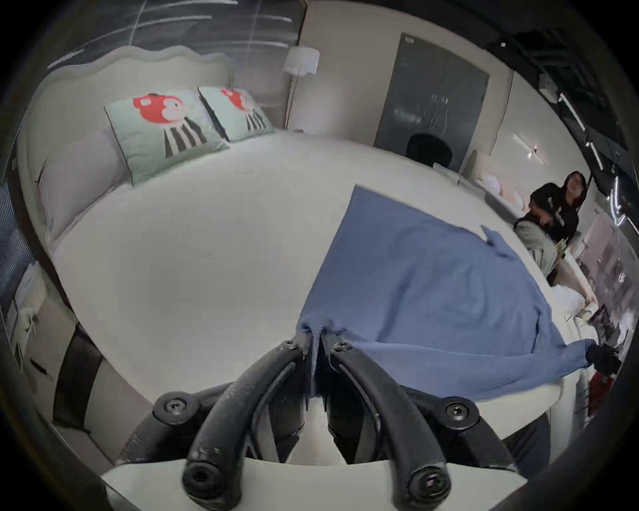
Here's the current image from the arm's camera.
Q: In terms of depth, which comes first from the camera: the spot at (268, 220) or the spot at (336, 128)?
A: spot at (268, 220)
Q: Depth to the spot at (224, 109), please. Use centimeters.
A: 68.7
Q: Measure how far the spot at (267, 224) and the spot at (195, 312) are from each other. Use centimeters.
A: 17.8
Q: Now find how far the spot at (224, 109) is from the spot at (446, 292). Use centimeters.
A: 112.8
Q: Taking 90 cm as the threshold, is the spot at (337, 88) beyond it from the camera? Yes or no?
A: yes
Q: How far off is the spot at (195, 312) from whoever took this picture? Use centimeters.
A: 17.1
Q: What's nearer the camera in this picture, the spot at (446, 292) or the spot at (267, 224)?
A: spot at (446, 292)
